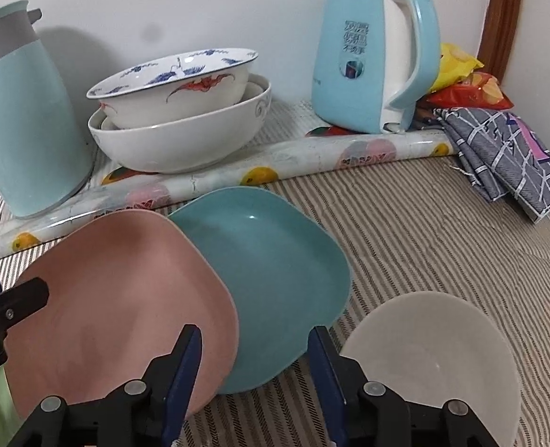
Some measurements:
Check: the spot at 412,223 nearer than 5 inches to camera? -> no
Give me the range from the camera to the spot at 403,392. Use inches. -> The spot at 403,392 sits about 5.8 inches away.
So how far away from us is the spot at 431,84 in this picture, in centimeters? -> Depth: 25.0 centimeters.
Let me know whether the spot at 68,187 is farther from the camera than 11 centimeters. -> yes
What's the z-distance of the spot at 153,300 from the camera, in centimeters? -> It's about 16.3 centimeters away.
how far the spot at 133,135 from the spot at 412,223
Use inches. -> Roughly 10.3 inches in a straight line.
